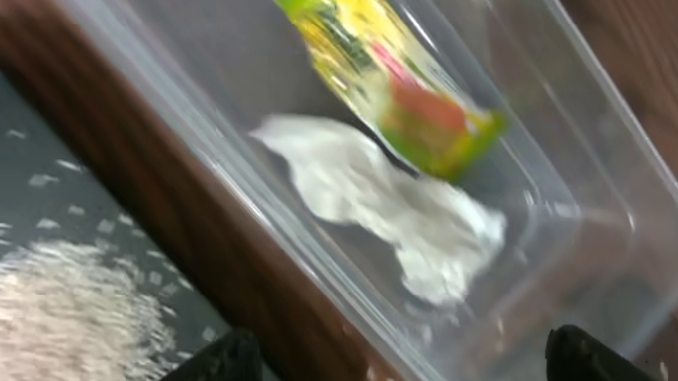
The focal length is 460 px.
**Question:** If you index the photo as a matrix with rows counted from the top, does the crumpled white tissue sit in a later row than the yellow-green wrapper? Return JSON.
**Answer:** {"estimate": "yes"}

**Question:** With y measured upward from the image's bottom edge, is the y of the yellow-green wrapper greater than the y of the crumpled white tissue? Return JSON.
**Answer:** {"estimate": "yes"}

